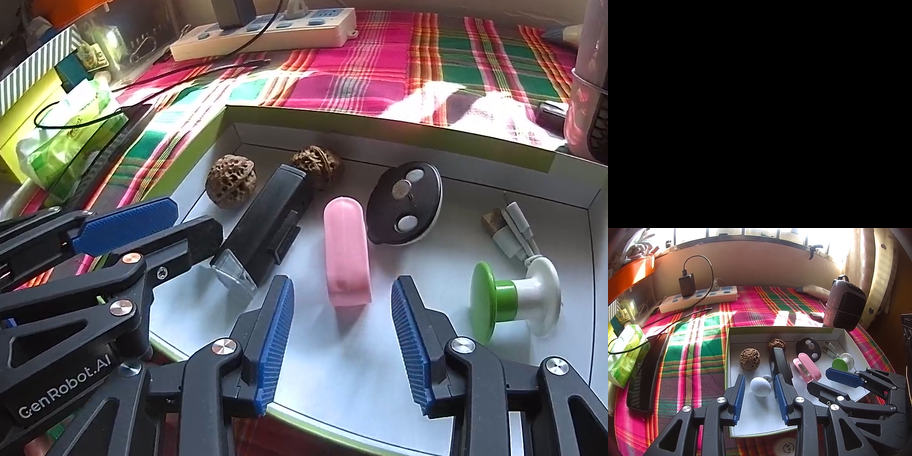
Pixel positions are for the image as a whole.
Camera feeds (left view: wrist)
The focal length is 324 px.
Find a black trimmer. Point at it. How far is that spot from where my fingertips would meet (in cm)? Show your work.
Where the fingertips would meet: pixel (342, 292), depth ~ 12.9 cm
Black trimmer: pixel (268, 232), depth ~ 14.4 cm
Forward = object depth - fingertip depth = 14.4 - 12.9 = 1.5 cm
Right of the fingertips ~ -3.3 cm
Down from the fingertips ~ -2.3 cm
Total distance = sqrt(forward**2 + right**2 + down**2) = sqrt(1.5**2 + (-3.3)**2 + (-2.3)**2) = 4.3 cm
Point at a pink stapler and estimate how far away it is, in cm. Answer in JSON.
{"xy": [347, 258], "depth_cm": 13.0}
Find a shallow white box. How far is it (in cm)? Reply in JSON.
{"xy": [604, 271], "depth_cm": 11.5}
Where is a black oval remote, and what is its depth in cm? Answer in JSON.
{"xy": [404, 203], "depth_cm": 14.9}
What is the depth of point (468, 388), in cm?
6.1
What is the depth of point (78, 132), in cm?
25.7
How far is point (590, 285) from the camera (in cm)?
12.2
